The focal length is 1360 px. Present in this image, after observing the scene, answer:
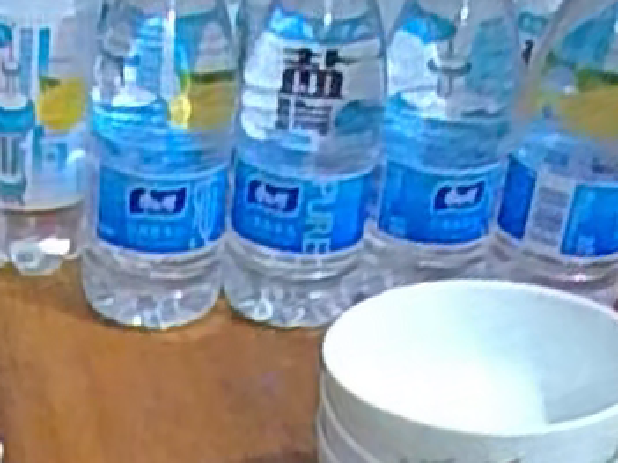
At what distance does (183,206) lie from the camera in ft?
1.843

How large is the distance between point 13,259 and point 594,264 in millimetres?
269

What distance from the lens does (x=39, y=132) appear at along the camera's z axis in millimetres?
585

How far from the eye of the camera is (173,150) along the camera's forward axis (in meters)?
0.565

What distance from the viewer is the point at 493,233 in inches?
24.57

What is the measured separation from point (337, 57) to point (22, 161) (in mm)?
150

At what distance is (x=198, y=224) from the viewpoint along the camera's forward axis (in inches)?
22.52

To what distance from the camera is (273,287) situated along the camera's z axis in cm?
60.4

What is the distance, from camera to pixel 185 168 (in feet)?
1.827

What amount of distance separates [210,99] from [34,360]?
0.140 m

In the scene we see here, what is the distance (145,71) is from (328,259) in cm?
11.7

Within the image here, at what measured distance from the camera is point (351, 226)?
23.45 inches

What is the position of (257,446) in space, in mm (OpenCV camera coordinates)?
(-20, 82, 519)

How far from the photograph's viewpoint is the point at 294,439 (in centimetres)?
52.3

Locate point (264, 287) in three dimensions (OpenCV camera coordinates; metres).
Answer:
(-0.020, 0.025, 0.602)

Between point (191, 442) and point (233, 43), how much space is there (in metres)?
0.194

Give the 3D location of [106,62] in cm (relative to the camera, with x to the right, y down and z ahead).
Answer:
(-8.9, -7.4, 59.8)

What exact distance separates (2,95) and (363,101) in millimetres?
164
